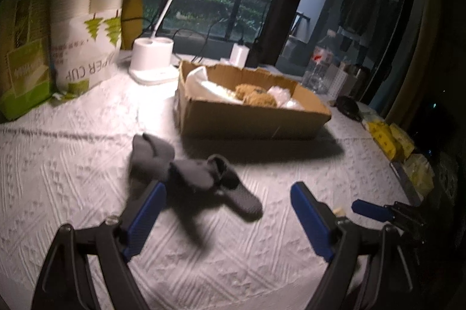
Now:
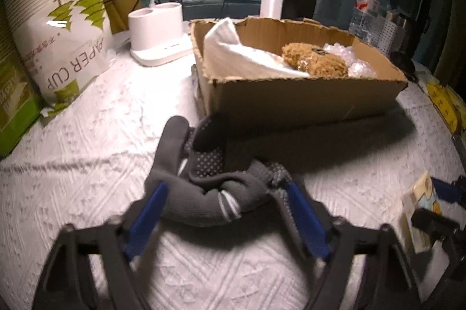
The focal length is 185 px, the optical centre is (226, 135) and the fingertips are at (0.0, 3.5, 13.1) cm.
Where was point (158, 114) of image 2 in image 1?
[148, 117]
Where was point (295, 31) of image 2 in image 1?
[249, 76]
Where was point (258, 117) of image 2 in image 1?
[210, 124]
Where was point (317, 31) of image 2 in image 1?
[266, 77]
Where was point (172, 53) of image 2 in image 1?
[160, 78]
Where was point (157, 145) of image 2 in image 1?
[147, 133]
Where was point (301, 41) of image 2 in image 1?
[250, 83]
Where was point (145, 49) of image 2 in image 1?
[141, 70]
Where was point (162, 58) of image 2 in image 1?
[153, 80]
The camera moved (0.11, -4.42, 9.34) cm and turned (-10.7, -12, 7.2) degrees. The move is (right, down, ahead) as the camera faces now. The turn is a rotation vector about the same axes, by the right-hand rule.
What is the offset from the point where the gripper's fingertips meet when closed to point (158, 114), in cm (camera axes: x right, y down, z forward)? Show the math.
Match in image 1: (148, 117)
Lens distortion: too large to triangulate
Estimated depth ≈ 17.4 cm
Right of the camera ≈ -6.8 cm
Down from the camera ≈ -2.1 cm
From the fingertips = (right, down, depth) - fingertips = (-6.8, -2.1, 17.4) - (0.0, 3.5, 13.1) = (-6.8, -5.6, 4.3) cm
Between the fingers? no
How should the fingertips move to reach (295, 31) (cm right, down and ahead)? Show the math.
Match in image 1: (249, 76)
Lens distortion: too large to triangulate
Estimated depth ≈ 20.4 cm
Right of the camera ≈ 9.3 cm
Down from the camera ≈ -13.9 cm
From the fingertips = (right, down, depth) - fingertips = (9.3, -13.9, 20.4) - (0.0, 3.5, 13.1) = (9.3, -17.4, 7.3) cm
Between the fingers? no
